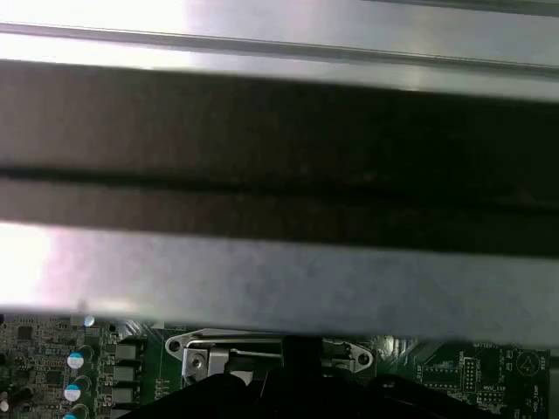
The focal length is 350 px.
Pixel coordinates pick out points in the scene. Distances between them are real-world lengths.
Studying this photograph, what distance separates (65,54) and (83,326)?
0.151 metres

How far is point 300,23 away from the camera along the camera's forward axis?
0.643 feet

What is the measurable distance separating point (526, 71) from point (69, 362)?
288 mm

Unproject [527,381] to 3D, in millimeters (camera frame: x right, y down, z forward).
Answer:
(127, 86, 175)

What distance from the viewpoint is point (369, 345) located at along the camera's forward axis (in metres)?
0.174

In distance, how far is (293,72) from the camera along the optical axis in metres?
0.197

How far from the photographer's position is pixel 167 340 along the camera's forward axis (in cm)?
17.2

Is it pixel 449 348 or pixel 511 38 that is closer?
pixel 449 348

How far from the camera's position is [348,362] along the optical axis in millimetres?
172

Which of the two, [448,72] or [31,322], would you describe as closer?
[31,322]

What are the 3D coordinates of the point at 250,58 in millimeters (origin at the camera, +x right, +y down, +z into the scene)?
(-16, -89, 196)

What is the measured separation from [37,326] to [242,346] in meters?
0.104

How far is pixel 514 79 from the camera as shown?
0.197 meters

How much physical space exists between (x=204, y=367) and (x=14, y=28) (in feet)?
0.704

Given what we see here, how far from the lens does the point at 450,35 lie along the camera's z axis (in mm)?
197

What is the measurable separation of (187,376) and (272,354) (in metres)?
0.043

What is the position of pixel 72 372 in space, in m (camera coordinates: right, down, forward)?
(-0.103, 0.079, 0.171)

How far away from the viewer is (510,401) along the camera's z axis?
17.5 cm

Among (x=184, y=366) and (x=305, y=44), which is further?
(x=305, y=44)

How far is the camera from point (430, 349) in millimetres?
175

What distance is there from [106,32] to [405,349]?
0.778 feet
